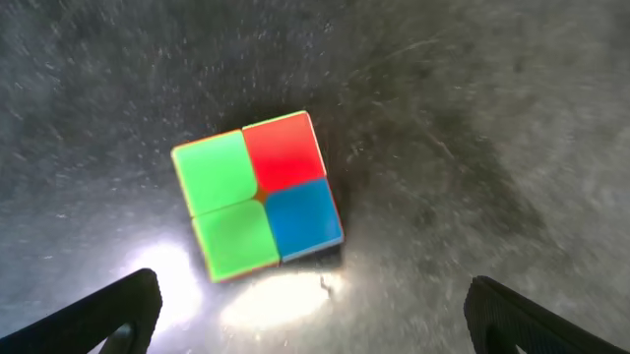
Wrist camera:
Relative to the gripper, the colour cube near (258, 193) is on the left.
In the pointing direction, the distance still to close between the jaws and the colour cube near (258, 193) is 0.034 m.
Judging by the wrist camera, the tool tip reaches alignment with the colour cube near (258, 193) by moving up.
